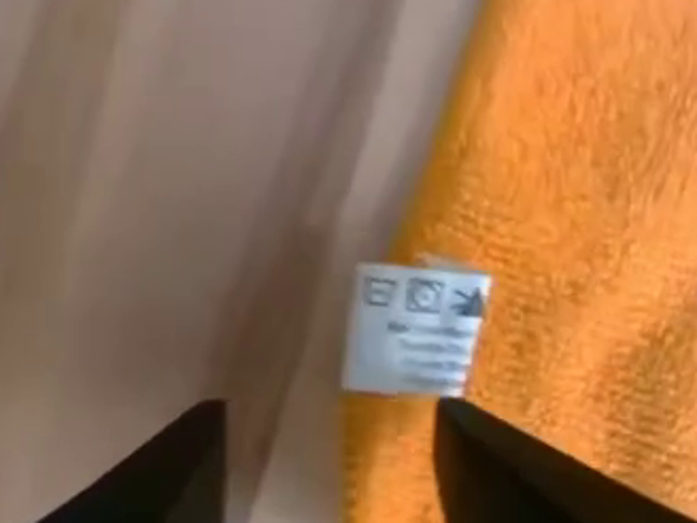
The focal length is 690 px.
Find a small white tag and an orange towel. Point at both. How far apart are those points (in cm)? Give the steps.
Small white tag: at (419, 307), depth ≈ 10.8 cm
Orange towel: at (683, 179), depth ≈ 11.0 cm
Difference in the image plane ≈ 4.8 cm
Depth difference = 11.0 − 10.8 = 0.2 cm
Distance = √(difference in the image plane² + depth difference²) = √(4.8² + 0.2²) = 4.8 cm
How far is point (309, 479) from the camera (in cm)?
11.8
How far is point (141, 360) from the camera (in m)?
0.117
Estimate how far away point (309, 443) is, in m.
0.118
